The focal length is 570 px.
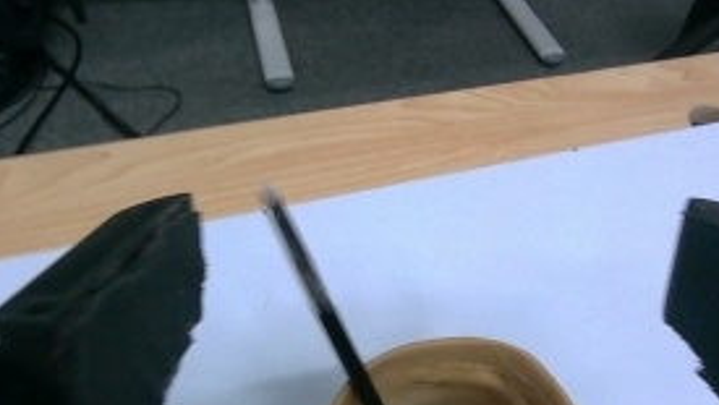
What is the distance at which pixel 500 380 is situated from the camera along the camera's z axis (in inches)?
6.88

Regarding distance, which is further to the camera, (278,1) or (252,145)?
(278,1)

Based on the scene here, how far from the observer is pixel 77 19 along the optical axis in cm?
149.3

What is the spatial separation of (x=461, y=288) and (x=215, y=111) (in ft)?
3.62

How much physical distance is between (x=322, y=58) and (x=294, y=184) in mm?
1148

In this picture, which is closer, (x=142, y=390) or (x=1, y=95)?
(x=142, y=390)

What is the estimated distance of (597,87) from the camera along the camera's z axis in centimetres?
43.5

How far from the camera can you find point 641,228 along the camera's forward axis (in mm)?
315

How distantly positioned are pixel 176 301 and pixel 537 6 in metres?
1.78

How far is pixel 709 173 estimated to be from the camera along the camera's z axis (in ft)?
1.15

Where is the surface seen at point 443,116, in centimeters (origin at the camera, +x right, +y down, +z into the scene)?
(5.9, -6.1, 39.9)

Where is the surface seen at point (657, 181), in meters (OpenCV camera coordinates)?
(0.184, -0.013, 0.342)

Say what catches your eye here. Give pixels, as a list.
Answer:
- thin black pen [333,325]

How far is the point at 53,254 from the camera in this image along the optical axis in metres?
0.28

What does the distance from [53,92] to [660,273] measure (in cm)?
136.8

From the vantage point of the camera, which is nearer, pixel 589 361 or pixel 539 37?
pixel 589 361

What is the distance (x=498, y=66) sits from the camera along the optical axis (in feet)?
4.77

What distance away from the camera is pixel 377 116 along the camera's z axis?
394mm
